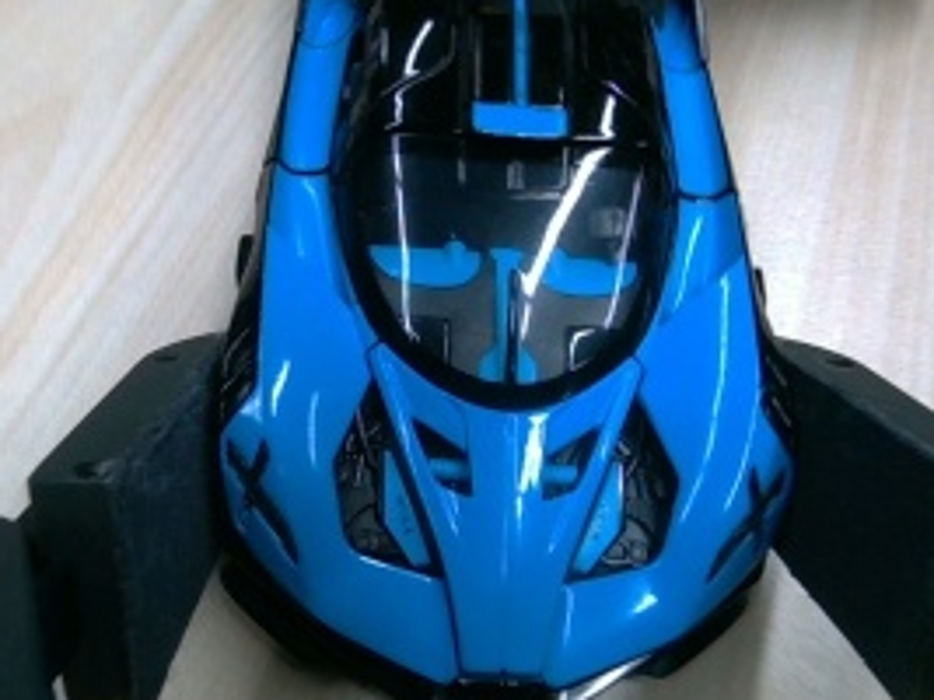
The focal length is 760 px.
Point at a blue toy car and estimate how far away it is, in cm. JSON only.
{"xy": [501, 449], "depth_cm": 7.4}
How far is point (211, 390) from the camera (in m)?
0.08
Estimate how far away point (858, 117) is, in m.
0.14
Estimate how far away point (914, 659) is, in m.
0.07
